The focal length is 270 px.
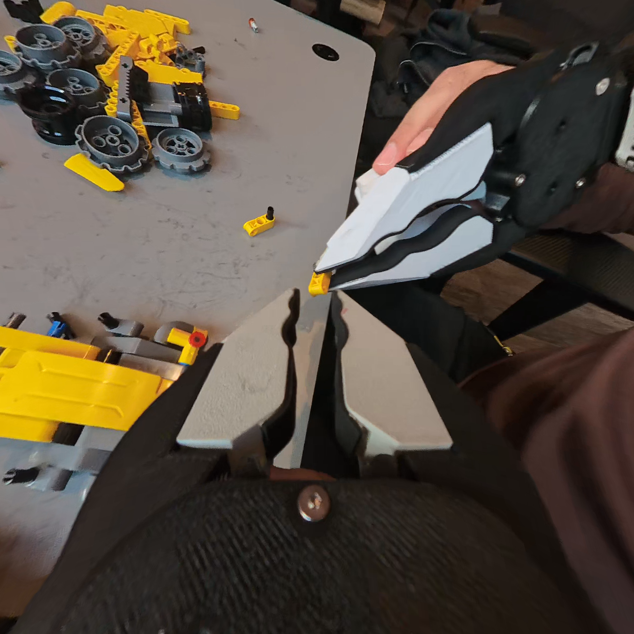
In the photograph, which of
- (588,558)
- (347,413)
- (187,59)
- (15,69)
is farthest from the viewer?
(187,59)

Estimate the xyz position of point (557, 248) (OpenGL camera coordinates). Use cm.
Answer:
(24.6, 7.0, -27.2)

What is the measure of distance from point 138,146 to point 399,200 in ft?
0.593

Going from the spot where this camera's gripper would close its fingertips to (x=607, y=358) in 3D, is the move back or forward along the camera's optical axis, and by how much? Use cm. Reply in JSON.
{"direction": "forward", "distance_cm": 3.8}

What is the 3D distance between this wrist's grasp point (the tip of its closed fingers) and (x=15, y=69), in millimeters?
266

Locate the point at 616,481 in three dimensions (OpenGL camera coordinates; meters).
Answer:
(0.166, -0.091, -0.147)

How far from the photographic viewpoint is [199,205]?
0.194 meters

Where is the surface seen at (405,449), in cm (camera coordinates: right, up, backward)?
(2.1, -3.1, -6.3)

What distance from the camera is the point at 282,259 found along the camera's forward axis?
7.62 inches

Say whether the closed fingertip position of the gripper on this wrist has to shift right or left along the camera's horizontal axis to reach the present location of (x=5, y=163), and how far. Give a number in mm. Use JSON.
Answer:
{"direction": "left", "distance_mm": 197}

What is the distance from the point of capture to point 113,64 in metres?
0.206

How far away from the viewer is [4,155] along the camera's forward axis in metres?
0.170

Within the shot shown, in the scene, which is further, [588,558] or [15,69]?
[15,69]

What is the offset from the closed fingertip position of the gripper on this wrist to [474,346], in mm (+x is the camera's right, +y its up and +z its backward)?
(187, -50, -164)

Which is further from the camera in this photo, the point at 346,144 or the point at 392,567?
the point at 346,144

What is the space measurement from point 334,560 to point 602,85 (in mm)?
203

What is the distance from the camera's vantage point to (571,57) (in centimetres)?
11.5

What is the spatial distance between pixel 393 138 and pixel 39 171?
8.80 inches

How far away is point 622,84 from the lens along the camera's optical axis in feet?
0.394

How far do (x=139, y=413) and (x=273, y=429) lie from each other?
80 mm

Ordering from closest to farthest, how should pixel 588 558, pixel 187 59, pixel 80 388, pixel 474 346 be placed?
pixel 80 388 → pixel 588 558 → pixel 187 59 → pixel 474 346

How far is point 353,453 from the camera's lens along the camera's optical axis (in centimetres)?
7.5

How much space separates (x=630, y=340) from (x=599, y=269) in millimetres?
126

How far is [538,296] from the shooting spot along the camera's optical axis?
362 millimetres

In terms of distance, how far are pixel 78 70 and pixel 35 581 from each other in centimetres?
30.6

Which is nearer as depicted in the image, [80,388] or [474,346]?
[80,388]

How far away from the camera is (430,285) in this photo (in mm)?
660
